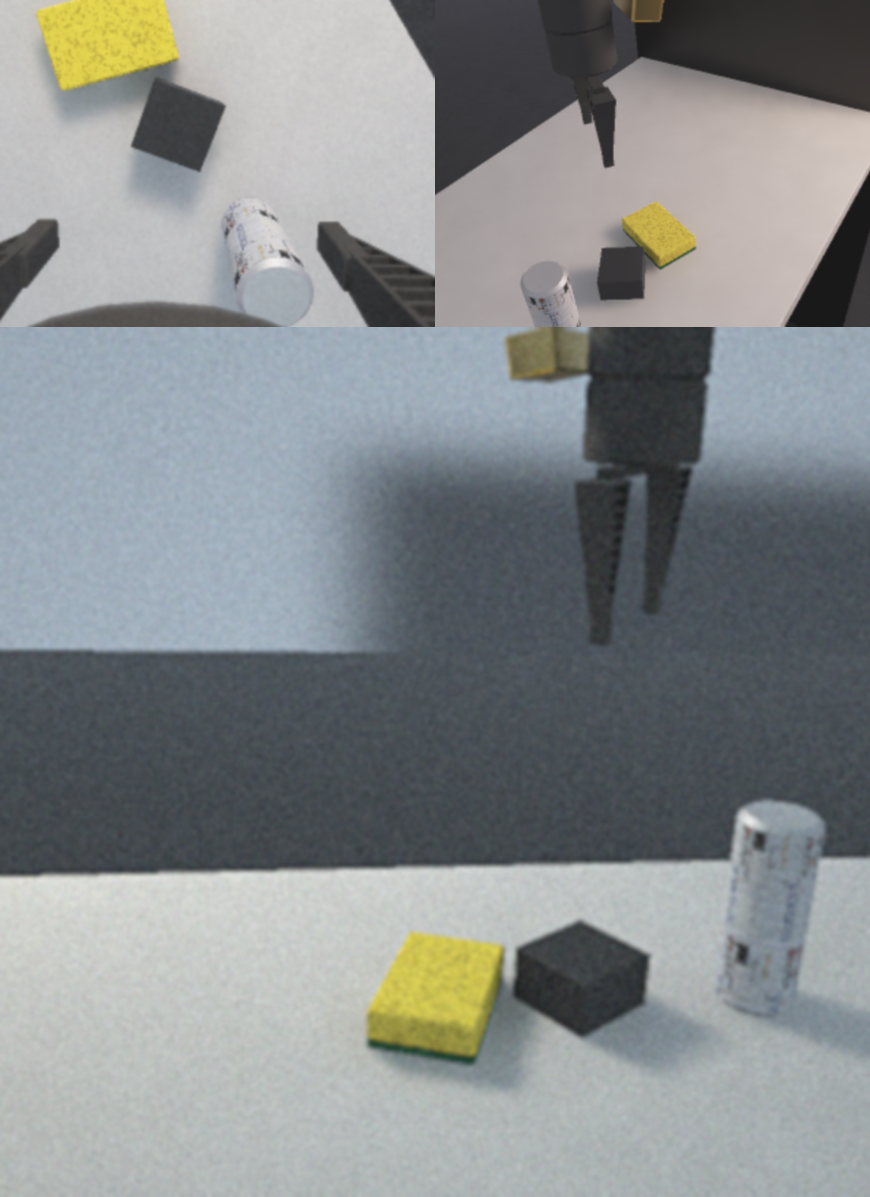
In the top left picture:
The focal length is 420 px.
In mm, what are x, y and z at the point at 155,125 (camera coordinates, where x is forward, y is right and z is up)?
(347, -52, 32)

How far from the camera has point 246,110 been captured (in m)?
0.39

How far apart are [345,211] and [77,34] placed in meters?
0.30

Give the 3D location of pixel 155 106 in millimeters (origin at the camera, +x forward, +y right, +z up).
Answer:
(343, -52, 48)

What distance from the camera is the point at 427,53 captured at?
3.868ft

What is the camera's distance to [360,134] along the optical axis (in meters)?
0.40

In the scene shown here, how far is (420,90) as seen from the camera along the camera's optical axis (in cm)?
39.5

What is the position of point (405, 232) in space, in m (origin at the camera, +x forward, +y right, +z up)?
(0.428, 0.187, -0.068)

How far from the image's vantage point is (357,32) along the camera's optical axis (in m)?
0.38

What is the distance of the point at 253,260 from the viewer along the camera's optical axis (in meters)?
0.29

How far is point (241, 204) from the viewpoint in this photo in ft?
1.28

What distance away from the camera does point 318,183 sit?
0.41 metres

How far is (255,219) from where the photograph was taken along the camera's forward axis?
35.1cm
